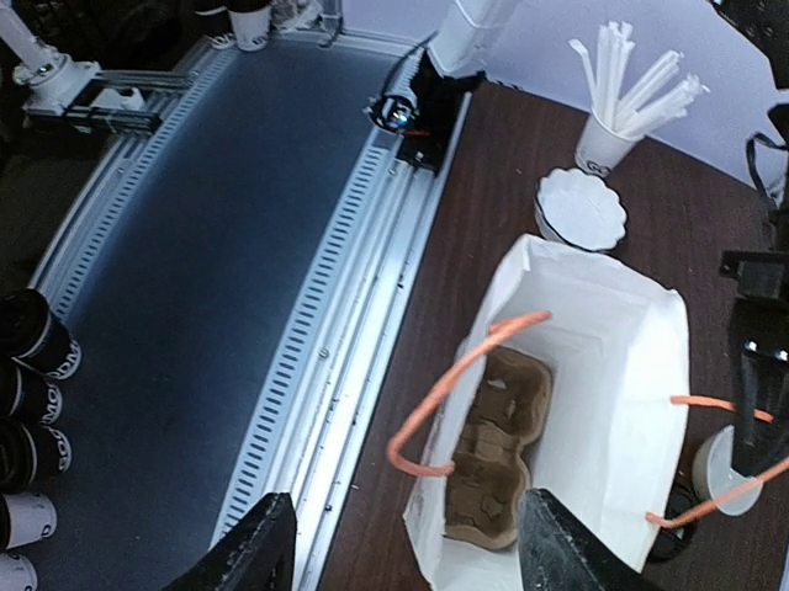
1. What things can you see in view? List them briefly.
Paper bag, pulp carrier, cups, wrapped straws, white bowl, metal rails, robot arms
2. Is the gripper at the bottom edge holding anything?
Nothing that can be seen
3. Is the brown pulp carrier at x=499, y=462 beyond where the jaws end up after a 0.4 metres advance along their pointing direction?
No
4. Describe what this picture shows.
A robot workspace seen from above, with an open white bag with orange handles on a dark wood surface beside metal rails, and cups along the left edge.
